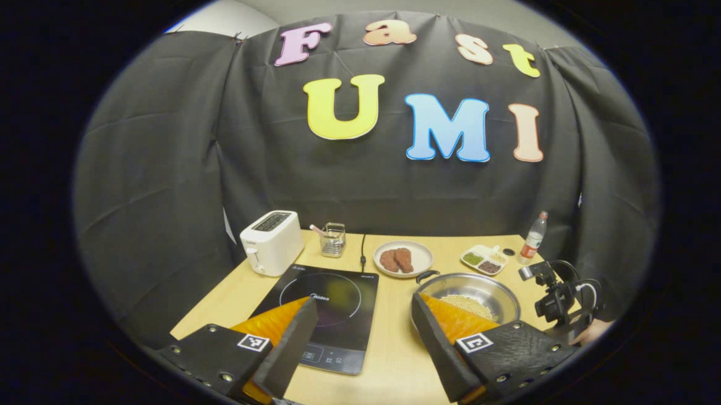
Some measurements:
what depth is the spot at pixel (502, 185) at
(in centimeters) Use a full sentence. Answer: The camera sees the spot at pixel (502, 185) at a depth of 70.4 cm.
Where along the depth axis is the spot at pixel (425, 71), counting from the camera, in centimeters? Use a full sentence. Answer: The spot at pixel (425, 71) appears at a camera distance of 60.0 cm.
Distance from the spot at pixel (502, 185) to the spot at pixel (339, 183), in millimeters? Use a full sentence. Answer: In the real scene, the spot at pixel (339, 183) and the spot at pixel (502, 185) are separated by 719 mm, point to point.
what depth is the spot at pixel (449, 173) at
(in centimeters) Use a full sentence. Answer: The depth of the spot at pixel (449, 173) is 72.9 cm.
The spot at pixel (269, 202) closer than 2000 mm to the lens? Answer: yes
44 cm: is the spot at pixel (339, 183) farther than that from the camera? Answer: yes
